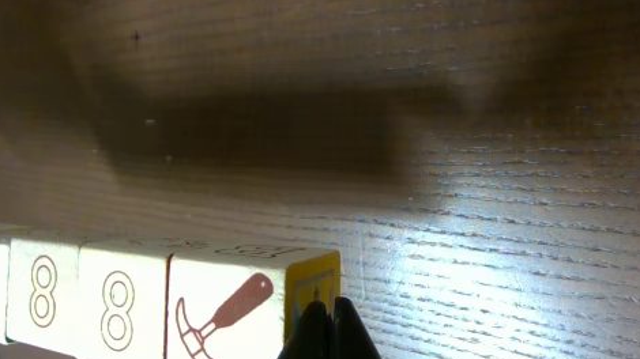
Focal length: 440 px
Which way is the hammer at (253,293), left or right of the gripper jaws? Left, judging by the image.
